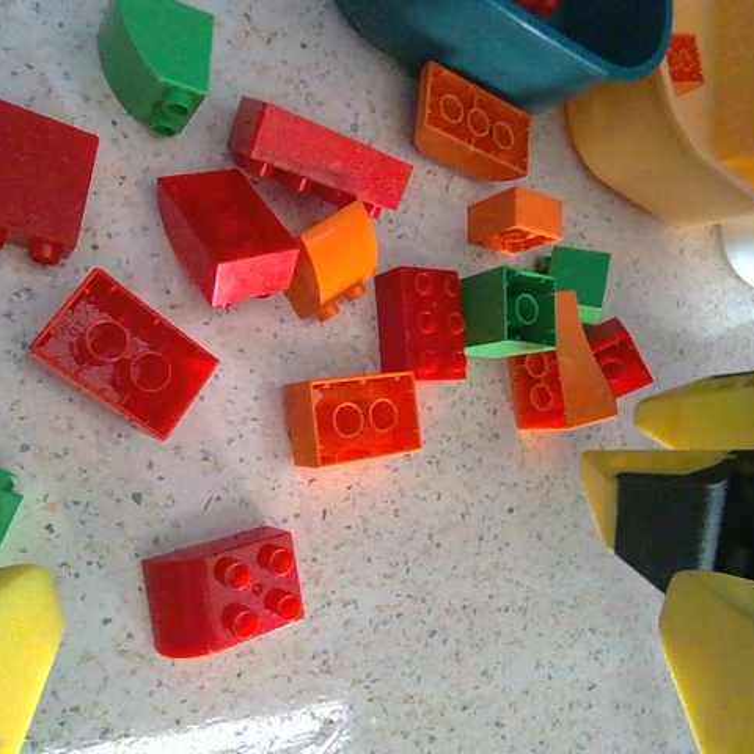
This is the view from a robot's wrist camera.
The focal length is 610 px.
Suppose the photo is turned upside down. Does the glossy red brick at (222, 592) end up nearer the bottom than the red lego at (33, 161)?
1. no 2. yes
1.

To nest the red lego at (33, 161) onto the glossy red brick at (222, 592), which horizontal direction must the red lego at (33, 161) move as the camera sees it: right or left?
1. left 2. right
2.

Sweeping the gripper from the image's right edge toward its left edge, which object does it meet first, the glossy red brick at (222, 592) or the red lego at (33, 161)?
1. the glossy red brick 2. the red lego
1.

